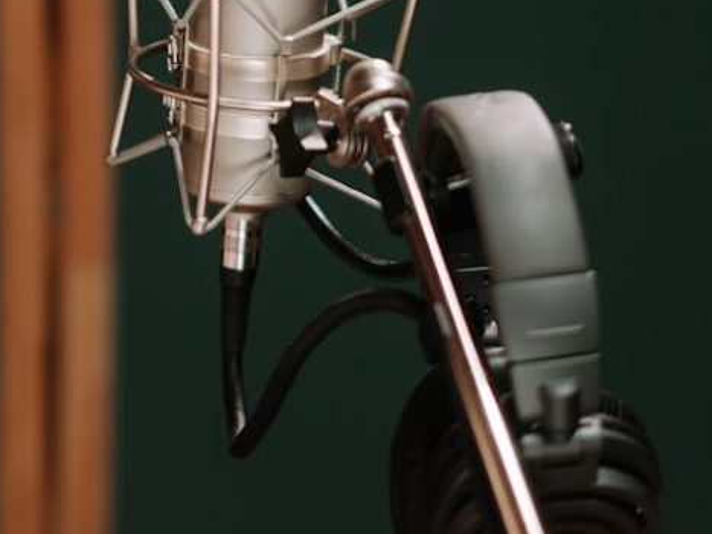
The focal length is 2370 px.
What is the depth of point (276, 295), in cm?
133.6
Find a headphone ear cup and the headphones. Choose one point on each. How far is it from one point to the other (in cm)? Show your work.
Headphone ear cup: at (561, 501), depth ~ 88.1 cm
Headphones: at (526, 362), depth ~ 84.4 cm
Difference across the image ~ 5.9 cm
Depth difference = 88.1 - 84.4 = 3.7 cm
Total distance = sqrt(difference across the image**2 + depth difference**2) = sqrt(5.9**2 + 3.7**2) = 7.0 cm
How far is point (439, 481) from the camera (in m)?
0.90
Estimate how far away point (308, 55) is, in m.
0.93
